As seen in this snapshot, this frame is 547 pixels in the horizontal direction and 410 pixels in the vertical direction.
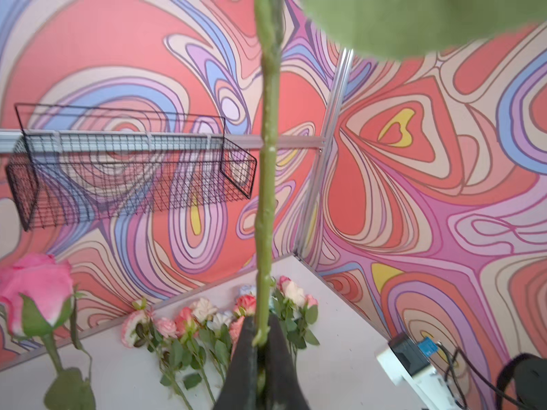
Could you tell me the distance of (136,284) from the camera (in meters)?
0.615

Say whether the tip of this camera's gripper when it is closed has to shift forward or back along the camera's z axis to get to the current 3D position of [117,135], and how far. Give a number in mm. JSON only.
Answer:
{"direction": "forward", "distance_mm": 332}

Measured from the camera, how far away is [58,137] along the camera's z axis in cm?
36.6

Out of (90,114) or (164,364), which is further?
(164,364)

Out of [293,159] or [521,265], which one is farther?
[293,159]

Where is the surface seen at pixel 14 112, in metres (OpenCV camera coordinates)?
(-0.445, -0.148, 0.357)

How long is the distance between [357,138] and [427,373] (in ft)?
2.068

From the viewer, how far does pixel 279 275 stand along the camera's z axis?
2.804ft

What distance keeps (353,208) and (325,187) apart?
0.440 ft

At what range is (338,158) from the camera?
0.822 metres

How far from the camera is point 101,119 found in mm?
435

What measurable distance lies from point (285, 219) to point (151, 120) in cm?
57.3

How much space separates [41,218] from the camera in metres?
0.433

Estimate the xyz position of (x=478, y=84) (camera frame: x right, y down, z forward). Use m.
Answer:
(0.438, -0.243, 0.526)

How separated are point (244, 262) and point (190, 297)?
0.227 metres

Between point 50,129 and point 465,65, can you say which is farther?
point 465,65

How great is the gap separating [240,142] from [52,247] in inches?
19.18

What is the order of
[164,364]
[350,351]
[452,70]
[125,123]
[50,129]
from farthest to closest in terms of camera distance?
[350,351] > [452,70] > [164,364] > [125,123] > [50,129]

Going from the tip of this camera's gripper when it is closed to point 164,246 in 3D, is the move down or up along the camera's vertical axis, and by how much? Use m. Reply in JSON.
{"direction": "down", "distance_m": 0.060}

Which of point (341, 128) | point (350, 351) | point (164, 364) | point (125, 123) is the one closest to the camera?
point (125, 123)

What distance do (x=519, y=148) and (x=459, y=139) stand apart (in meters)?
0.098

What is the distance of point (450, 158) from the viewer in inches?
22.84

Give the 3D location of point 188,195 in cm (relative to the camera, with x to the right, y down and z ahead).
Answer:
(-23.7, -2.4, 61.9)

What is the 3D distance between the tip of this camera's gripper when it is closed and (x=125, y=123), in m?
0.526

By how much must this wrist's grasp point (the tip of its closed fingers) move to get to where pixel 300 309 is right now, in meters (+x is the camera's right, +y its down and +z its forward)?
(0.087, 0.243, 0.609)

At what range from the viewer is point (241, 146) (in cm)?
63.6

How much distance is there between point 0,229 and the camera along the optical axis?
398 millimetres
